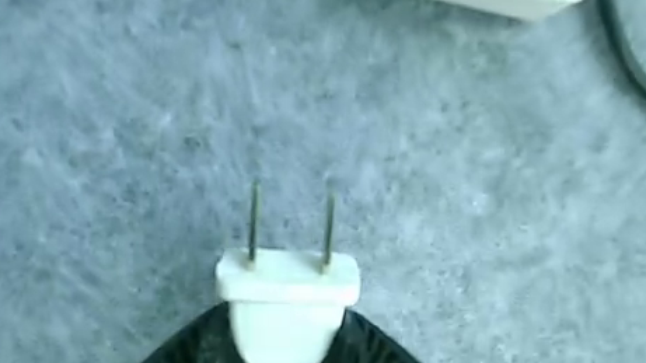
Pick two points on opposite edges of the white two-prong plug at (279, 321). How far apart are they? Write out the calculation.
Real size ≈ 2.1 cm
Edge pixels: (223, 299), (331, 342)
Apparent size = √((331 - 223)² + (342 - 299)²) = 116 px
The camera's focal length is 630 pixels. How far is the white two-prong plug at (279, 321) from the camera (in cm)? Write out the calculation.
Depth = focal length × real size / apparent size = 630 × 2.1 / 116 = 11.4 cm
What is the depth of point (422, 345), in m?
0.155
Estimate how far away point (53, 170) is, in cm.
13.7
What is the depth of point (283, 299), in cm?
11.1
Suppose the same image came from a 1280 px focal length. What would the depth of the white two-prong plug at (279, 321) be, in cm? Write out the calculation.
Depth = focal length × real size / apparent size = 1280 × 2.1 / 116 = 23.2 cm
